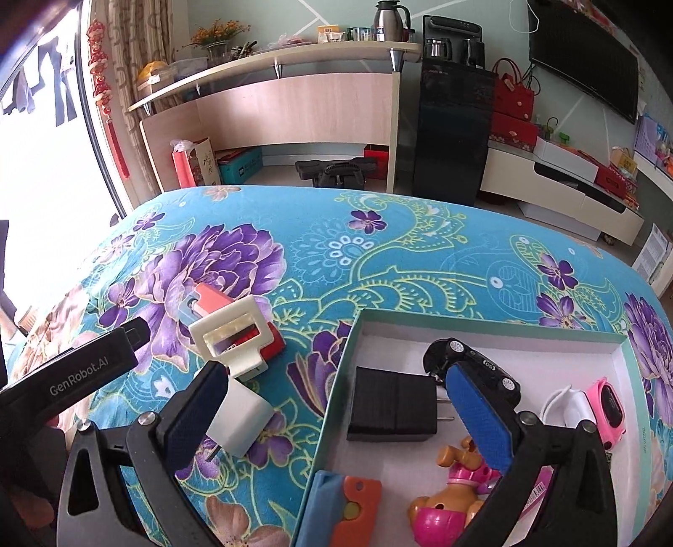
Q1. Estimate how far from the lens the spot at (x=332, y=108) is. Report lengths in cm.
A1. 108.7cm.

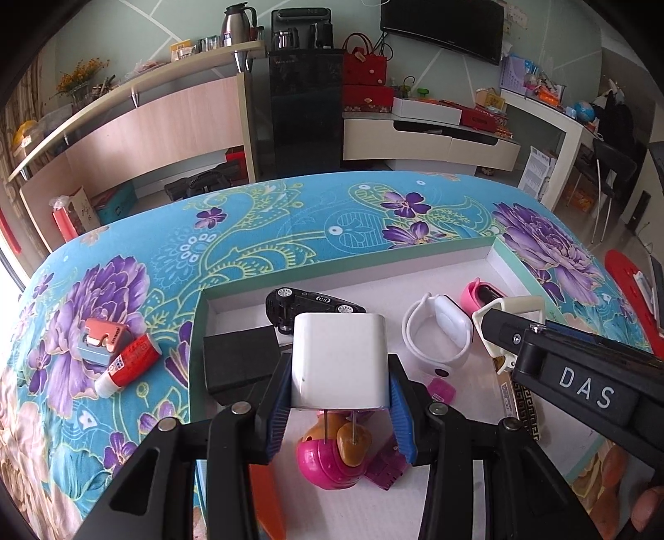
Q2. Estimate how far from the lens the spot at (x=252, y=120) is. Report lengths in cm.
A2. 86.2cm.

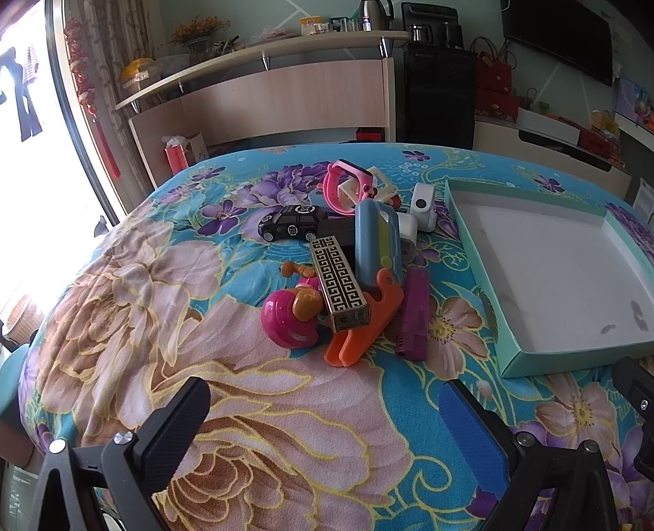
Q3. Estimate how far from the lens the spot at (x=259, y=380) is. Report lengths in cm.
A3. 16.3cm.

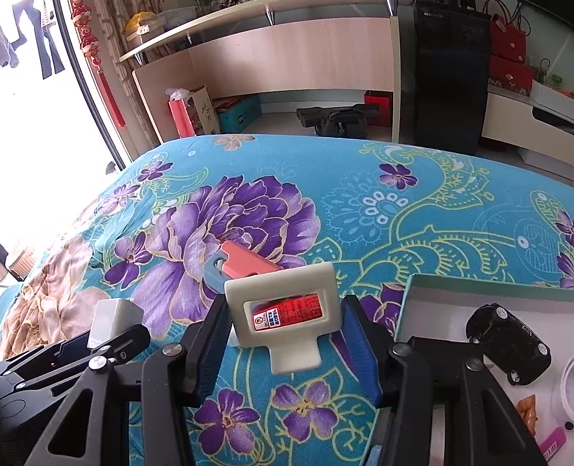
Q4. Estimate how far from the lens the spot at (x=423, y=142) is. Report lengths in cm.
A4. 104.8cm.

